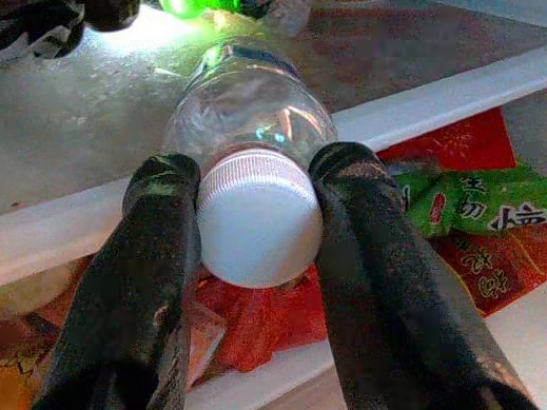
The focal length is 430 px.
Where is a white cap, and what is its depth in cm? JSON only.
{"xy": [258, 216], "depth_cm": 8.7}
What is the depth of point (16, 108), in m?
0.29
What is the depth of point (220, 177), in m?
0.09
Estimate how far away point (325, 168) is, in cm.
9.6
